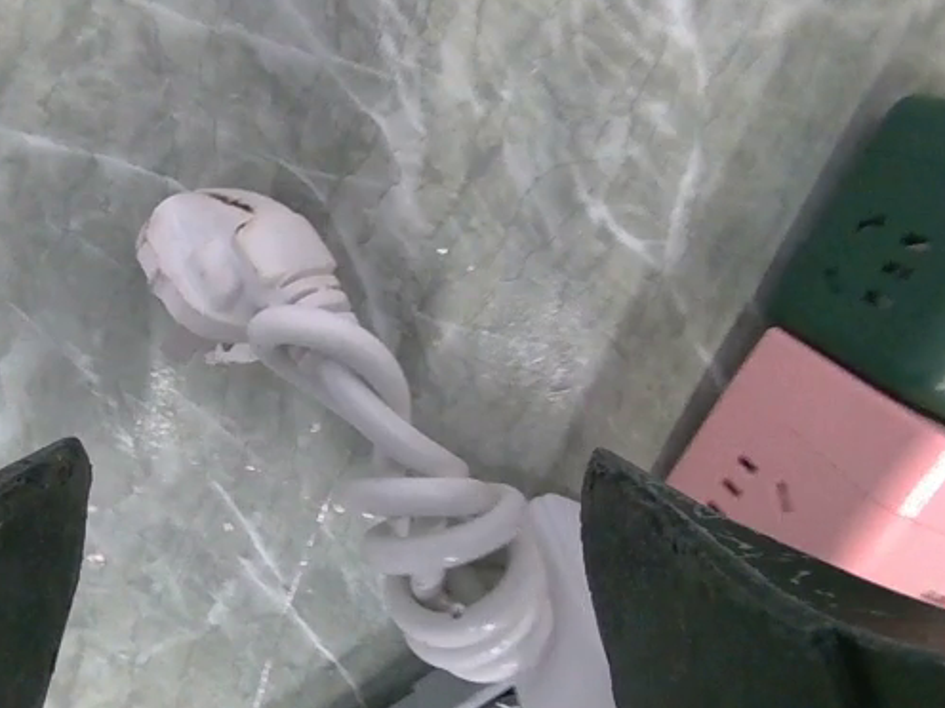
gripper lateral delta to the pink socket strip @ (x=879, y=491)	right by 9.9 centimeters
